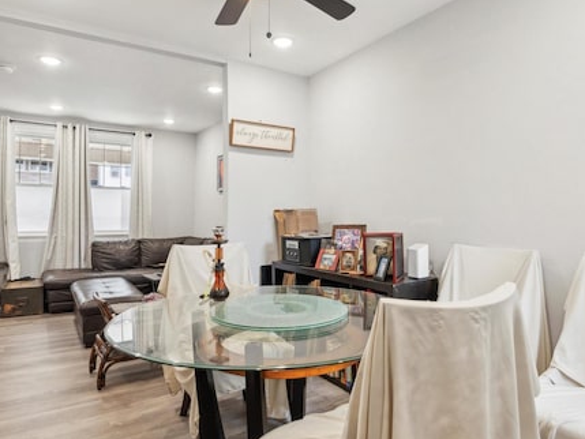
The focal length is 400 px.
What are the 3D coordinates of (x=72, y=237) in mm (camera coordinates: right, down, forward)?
(-3110, 256, 5821)

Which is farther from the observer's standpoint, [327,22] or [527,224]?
[327,22]

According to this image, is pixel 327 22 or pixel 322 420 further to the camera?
pixel 327 22

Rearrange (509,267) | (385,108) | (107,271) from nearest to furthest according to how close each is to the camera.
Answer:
(509,267), (385,108), (107,271)

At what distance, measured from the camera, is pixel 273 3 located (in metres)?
2.59

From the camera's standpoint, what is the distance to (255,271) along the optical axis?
371cm

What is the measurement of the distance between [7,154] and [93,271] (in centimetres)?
194

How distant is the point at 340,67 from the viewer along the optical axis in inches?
140

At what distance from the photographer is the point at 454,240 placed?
101 inches

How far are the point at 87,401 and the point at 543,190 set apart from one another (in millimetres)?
3064

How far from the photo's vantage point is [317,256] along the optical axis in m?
3.23

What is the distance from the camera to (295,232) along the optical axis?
361cm

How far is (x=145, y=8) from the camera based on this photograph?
8.91ft

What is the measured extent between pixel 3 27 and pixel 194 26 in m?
1.46

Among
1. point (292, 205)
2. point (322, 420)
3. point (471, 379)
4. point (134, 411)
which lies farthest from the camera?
point (292, 205)

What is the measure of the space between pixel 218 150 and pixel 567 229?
4.91 meters

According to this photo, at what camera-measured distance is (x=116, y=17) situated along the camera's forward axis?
9.31ft

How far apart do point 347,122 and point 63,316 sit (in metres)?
4.15

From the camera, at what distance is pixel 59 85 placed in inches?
175

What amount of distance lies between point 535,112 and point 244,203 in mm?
2327

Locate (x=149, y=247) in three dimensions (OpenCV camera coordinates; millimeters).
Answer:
(-2143, 415, 6124)

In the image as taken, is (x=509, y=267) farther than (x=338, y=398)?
No

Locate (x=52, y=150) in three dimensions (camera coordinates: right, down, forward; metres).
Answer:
(-3.49, -1.01, 5.95)
